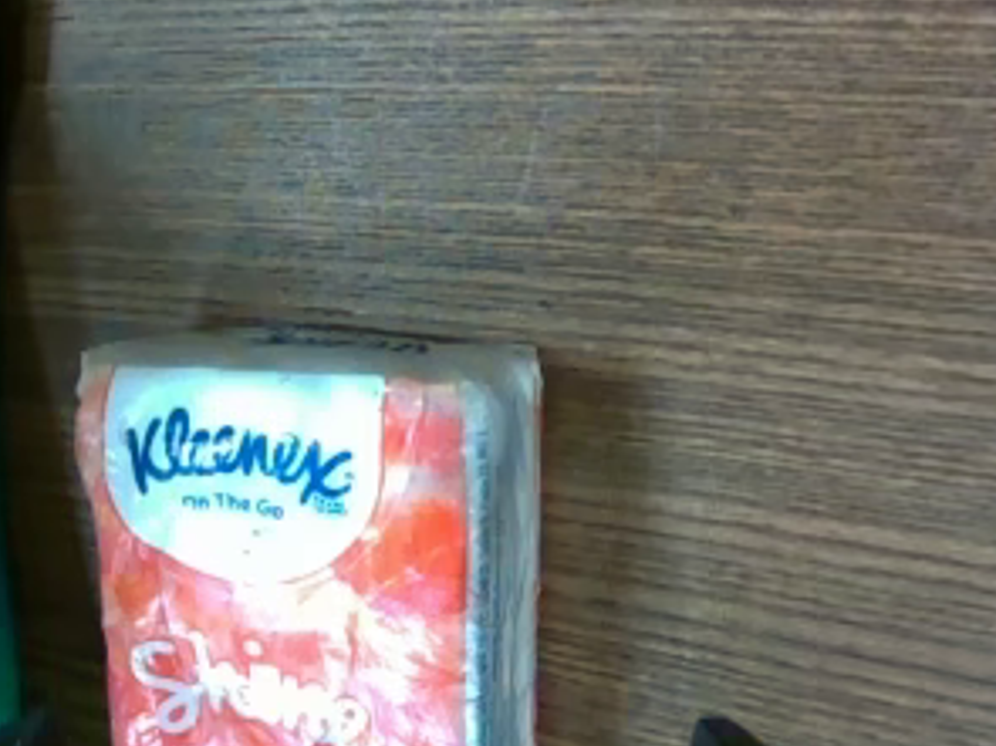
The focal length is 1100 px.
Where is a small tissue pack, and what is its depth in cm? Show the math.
Pixel: (308, 632)
Edge pixels: (109, 651), (535, 651)
Size in the image = 535 − 109 = 426 px
Actual size ≈ 5.3 cm
Depth = focal length × actual size ÷ size in the image = 1100 × 5.3 ÷ 426 = 13.7 cm
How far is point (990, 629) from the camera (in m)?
0.12
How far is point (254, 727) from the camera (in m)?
0.13
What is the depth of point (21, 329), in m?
0.17
